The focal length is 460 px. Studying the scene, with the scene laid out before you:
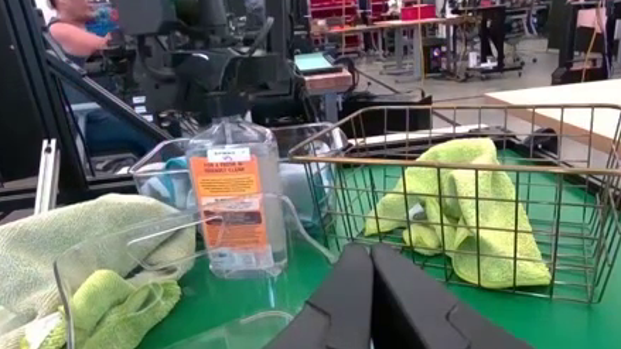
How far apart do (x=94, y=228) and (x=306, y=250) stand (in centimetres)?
21.5

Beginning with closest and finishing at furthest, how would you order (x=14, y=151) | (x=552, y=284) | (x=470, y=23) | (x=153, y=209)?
(x=552, y=284) < (x=153, y=209) < (x=14, y=151) < (x=470, y=23)

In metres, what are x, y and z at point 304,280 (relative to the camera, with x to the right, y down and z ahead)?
(-0.005, 0.104, 0.445)

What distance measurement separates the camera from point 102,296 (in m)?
0.34

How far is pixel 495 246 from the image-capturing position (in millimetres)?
389

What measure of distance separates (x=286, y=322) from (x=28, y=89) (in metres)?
0.57

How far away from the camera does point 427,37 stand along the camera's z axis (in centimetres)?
506.8

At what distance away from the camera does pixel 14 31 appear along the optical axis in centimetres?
67.1

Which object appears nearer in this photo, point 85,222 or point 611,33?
point 85,222

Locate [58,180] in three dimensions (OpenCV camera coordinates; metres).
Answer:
(-0.398, 0.010, 0.731)

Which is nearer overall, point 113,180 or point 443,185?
point 443,185

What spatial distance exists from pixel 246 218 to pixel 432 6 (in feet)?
16.80

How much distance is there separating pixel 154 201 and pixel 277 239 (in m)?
0.12

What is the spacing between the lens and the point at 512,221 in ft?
1.33

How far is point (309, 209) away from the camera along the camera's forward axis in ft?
1.74

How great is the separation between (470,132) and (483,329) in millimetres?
837

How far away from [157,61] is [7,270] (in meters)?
0.22

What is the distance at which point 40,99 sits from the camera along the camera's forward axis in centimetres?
70.2

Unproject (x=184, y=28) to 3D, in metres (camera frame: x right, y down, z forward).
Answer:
(-0.121, -0.140, 0.451)

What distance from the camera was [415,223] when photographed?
1.558 ft

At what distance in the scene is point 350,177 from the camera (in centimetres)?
71.8

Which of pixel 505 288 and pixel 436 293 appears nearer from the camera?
pixel 436 293

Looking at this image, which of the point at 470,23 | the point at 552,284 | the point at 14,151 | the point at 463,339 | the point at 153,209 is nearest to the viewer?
the point at 463,339
